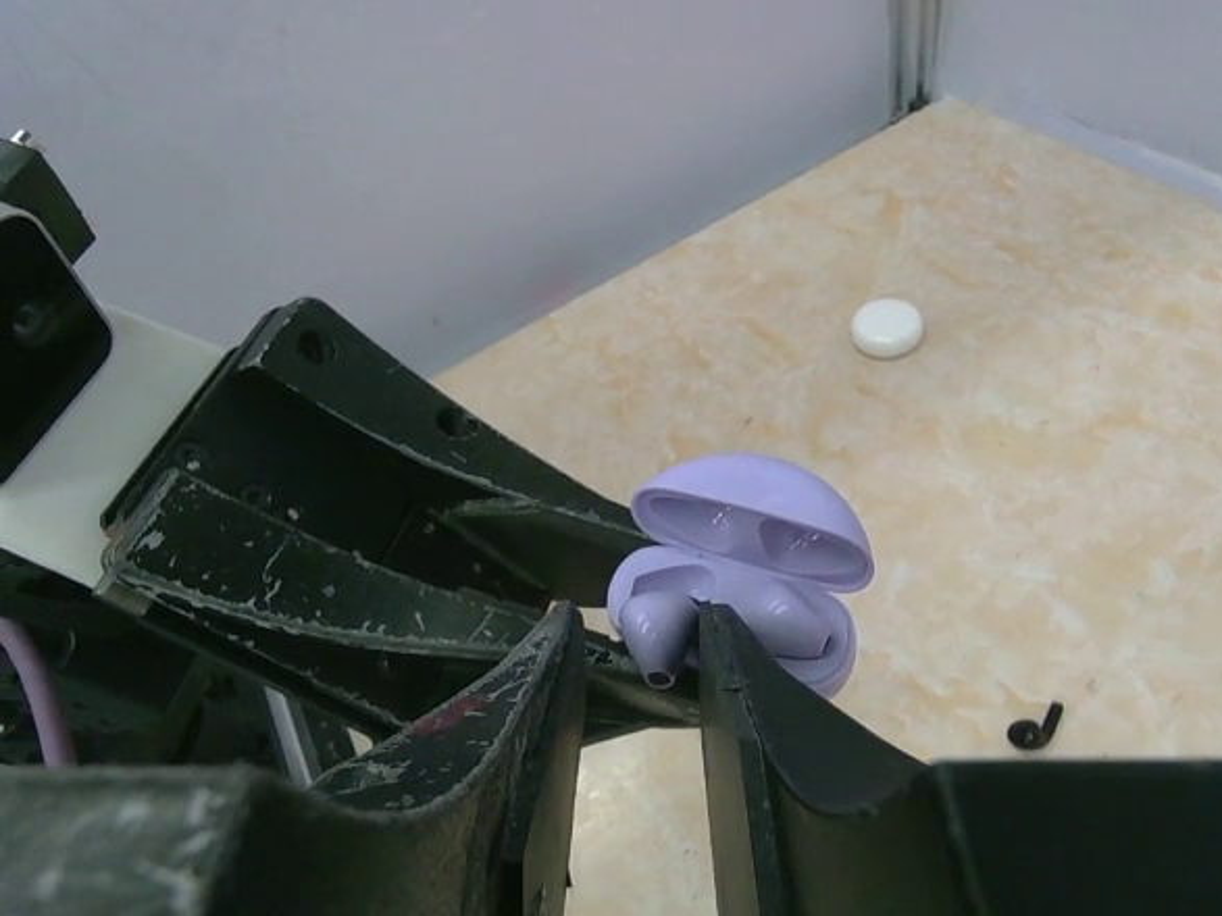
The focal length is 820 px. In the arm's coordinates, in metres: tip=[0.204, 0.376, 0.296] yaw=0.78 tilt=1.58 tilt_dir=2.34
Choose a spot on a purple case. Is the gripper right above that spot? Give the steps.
Purple case: pixel (760, 540)
Where the gripper would land: (649, 626)
Gap right in the picture ≈ 0.023 m
Gap up in the picture ≈ 0.013 m
Picture right, in the arm's axes = (cos(yaw), sin(yaw)) = (cos(0.78), sin(0.78)) = (0.711, 0.703)
Picture up, in the arm's axes = (-sin(yaw), cos(yaw)) = (-0.703, 0.711)
Move = gap right × picture right + gap up × picture up = 0.023 × (0.711, 0.703) + 0.013 × (-0.703, 0.711) = (0.007, 0.025) m
New position = tip + move = (0.204, 0.376) + (0.007, 0.025) = (0.211, 0.401) m
Distance to move = √(0.007² + 0.025²) = 0.026 m
Lined up (within 0.02 m)? 0.026 ≥ 0.02, so no
